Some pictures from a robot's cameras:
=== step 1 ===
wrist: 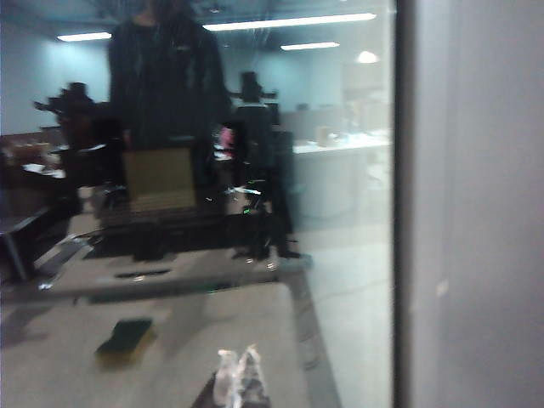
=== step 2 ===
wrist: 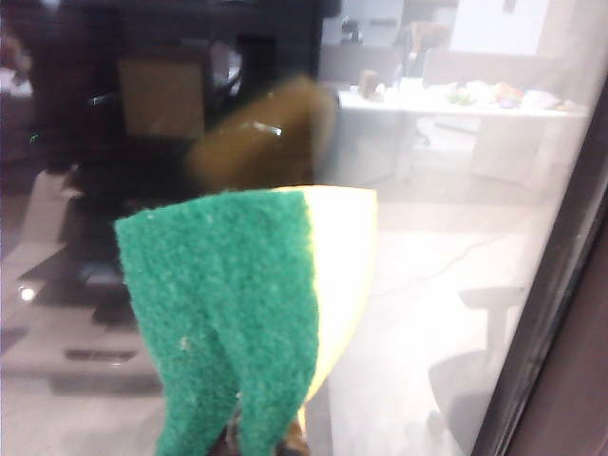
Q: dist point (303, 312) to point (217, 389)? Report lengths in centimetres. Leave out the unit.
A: 3.0
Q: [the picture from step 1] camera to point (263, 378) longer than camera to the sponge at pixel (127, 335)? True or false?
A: False.
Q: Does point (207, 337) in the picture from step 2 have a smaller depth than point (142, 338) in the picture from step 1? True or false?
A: True.
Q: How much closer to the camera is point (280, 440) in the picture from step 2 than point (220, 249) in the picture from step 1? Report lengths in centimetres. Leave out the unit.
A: 104.0
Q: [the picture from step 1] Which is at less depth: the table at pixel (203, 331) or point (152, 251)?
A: table at pixel (203, 331)
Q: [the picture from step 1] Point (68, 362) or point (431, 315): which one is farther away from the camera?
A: point (68, 362)
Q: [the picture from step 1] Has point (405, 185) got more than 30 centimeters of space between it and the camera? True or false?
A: True.
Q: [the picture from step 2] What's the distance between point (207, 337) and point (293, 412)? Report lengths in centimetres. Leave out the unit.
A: 2.3
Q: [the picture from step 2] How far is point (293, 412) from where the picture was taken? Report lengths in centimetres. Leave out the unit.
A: 8.4
